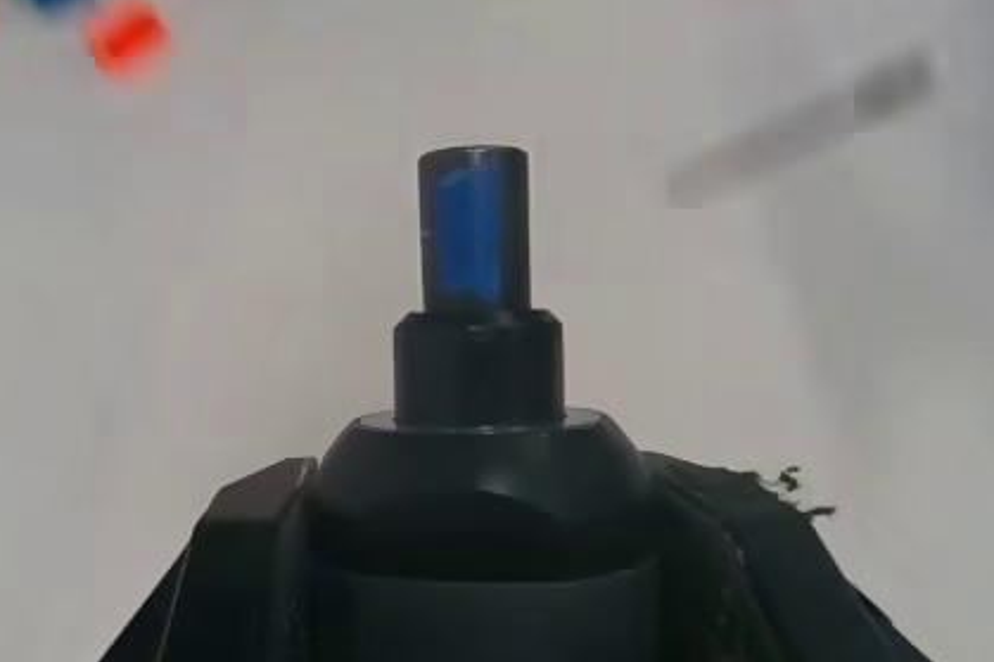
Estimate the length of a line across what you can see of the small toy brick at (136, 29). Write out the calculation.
Physical span ≈ 3.8 cm
Endpoints: (94, 51), (160, 18)
Apparent span = sqrt((160 - 94)^2 + (51 - 18)^2) = 74 px
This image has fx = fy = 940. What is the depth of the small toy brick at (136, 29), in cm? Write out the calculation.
Distance = focal length * physical span / apparent span = 940 * 3.8 / 74 = 48.3 cm
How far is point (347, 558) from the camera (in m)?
0.085
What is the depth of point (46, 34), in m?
0.502
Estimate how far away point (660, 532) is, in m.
0.085
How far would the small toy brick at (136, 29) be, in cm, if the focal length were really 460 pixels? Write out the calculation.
Distance = focal length * physical span / apparent span = 460 * 3.8 / 74 = 23.6 cm
